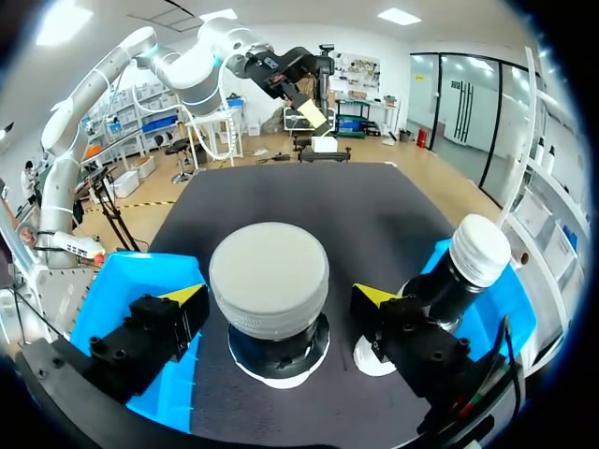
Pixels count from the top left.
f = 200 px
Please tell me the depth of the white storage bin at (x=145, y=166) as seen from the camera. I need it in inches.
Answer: Maybe 92.0 in.
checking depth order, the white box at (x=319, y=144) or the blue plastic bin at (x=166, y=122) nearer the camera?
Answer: It's the white box.
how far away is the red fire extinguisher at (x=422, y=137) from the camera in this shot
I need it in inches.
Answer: That's 124.1 in.
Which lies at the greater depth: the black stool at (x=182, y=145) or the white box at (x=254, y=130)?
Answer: The white box.
